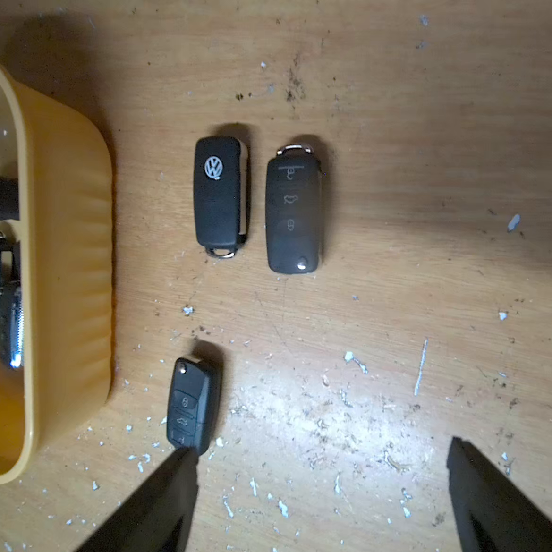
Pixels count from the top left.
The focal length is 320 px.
In the gripper's forward direction, the gap from the tips to the black car key at (292, 172) measures 12 cm.
